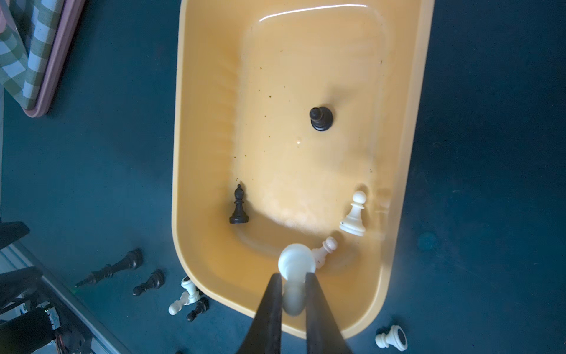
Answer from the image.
Sideways adjustment for the white pawn seen at (352, 225)?
A. 0.053 m to the left B. 0.053 m to the right
Answer: B
How far does the TCP still need to travel forward to reach the level of the white pawn seen at (352, 225)?
A. 0.140 m B. 0.045 m C. 0.065 m D. 0.096 m
Answer: C
